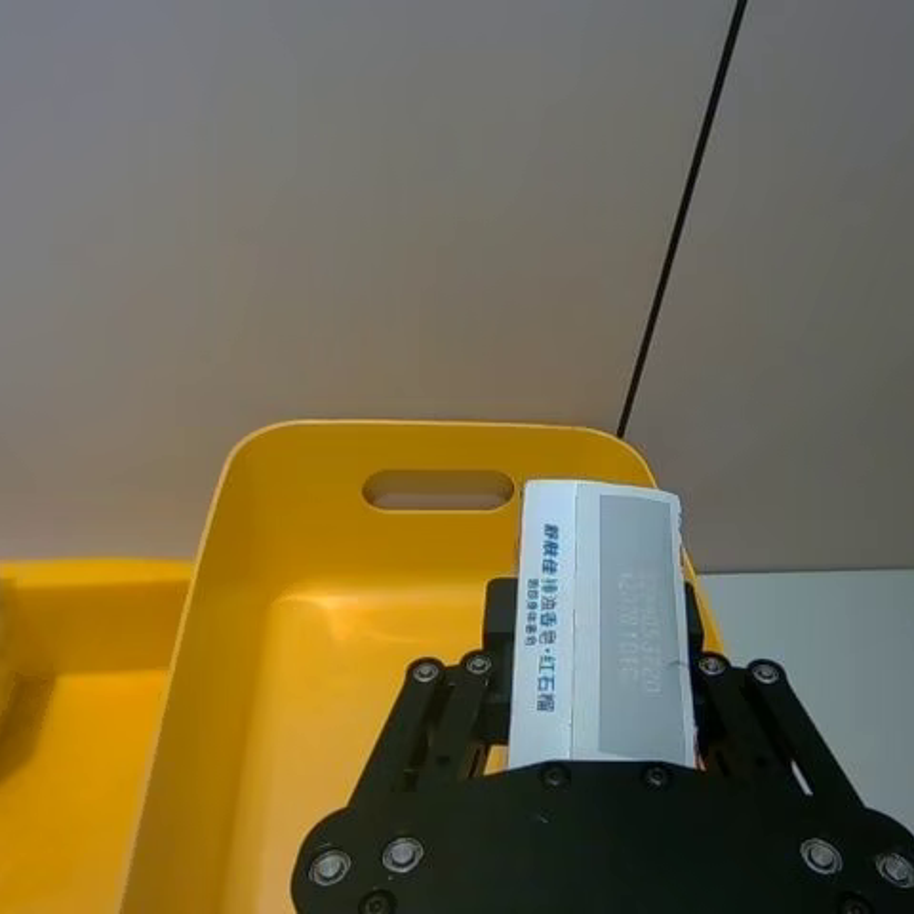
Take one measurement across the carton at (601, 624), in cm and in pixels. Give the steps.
Real size ~ 3.3 cm
Endpoints: (515, 624), (686, 624)
Size in the image = 686 - 515 = 171 px
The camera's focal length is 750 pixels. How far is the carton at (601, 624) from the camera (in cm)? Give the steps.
Distance = focal length * real size / size in the image = 750 * 3.3 / 171 = 14.5 cm
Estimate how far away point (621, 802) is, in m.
0.116
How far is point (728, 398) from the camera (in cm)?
39.6
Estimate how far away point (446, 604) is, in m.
0.438
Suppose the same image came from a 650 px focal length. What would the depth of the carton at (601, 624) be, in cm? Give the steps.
Distance = focal length * real size / size in the image = 650 * 3.3 / 171 = 12.5 cm
